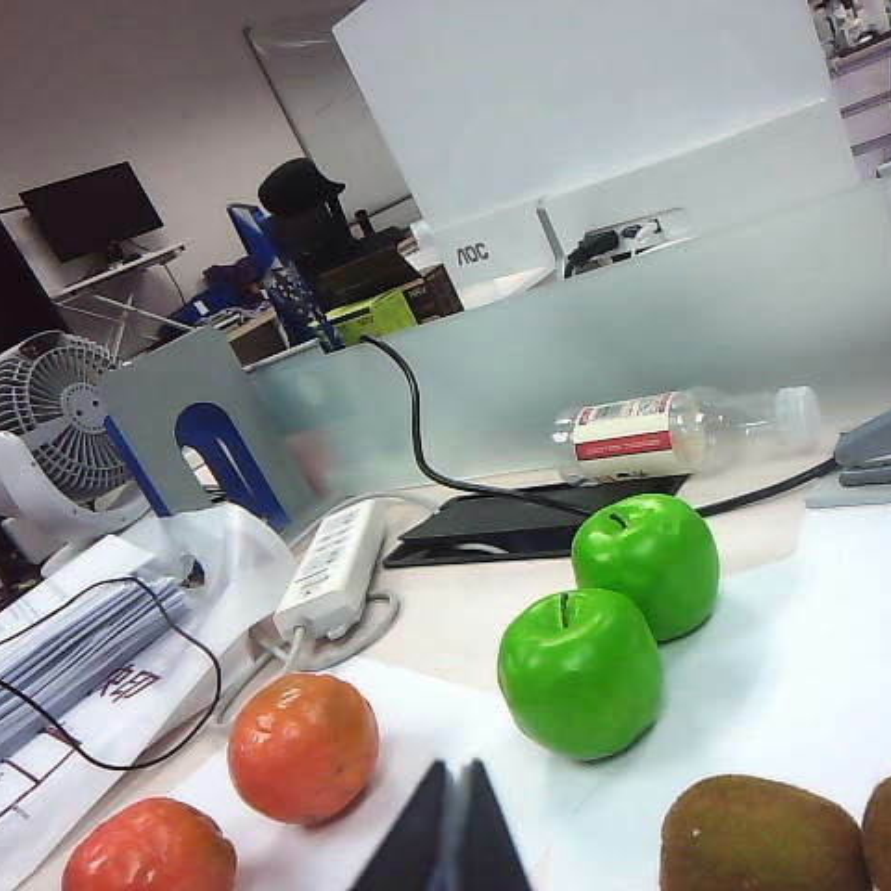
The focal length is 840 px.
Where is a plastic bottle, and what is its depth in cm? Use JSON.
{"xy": [698, 427], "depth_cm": 61.9}
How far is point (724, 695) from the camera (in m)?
0.416
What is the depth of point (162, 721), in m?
0.600
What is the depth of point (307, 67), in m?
4.787
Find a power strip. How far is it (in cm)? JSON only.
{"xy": [323, 602], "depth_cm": 63.0}
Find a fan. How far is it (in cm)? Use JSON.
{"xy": [23, 444], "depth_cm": 91.8}
